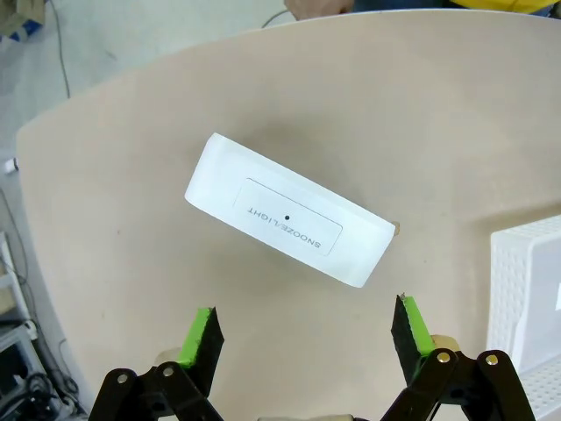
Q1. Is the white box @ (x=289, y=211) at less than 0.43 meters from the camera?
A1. Yes

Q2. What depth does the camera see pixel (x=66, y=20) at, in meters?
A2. 1.052 meters

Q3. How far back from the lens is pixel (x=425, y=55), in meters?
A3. 0.243 meters

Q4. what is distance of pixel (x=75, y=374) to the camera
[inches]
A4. 50.4 inches

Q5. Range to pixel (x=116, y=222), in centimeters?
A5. 28.0 centimeters

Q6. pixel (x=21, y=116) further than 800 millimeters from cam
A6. Yes

